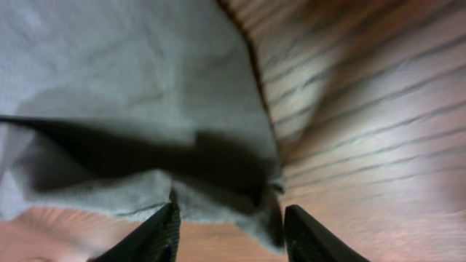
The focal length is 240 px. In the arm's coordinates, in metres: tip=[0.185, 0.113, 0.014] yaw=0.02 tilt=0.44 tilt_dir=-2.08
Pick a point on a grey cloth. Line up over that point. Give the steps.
Grey cloth: pixel (136, 133)
Spot straight below the gripper: (239, 181)
Offset right in the image ≈ -0.047 m
Offset up in the image ≈ 0.018 m
Image right, in the arm's axes = (cos(yaw), sin(yaw)) = (cos(0.02), sin(0.02)) = (1.000, 0.020)
Image up, in the arm's axes = (-sin(yaw), cos(yaw)) = (-0.020, 1.000)
Move = offset right * image right + offset up * image up = -0.047 * (1.000, 0.020) + 0.018 * (-0.020, 1.000) = (-0.047, 0.017) m
Target = tip + move = (0.185, 0.113) + (-0.047, 0.017) = (0.138, 0.130) m
Distance to move = sqrt((-0.047)^2 + 0.017^2) = 0.050 m
Lined up to begin with (within 0.02 m)? 0.050 >= 0.02, so no
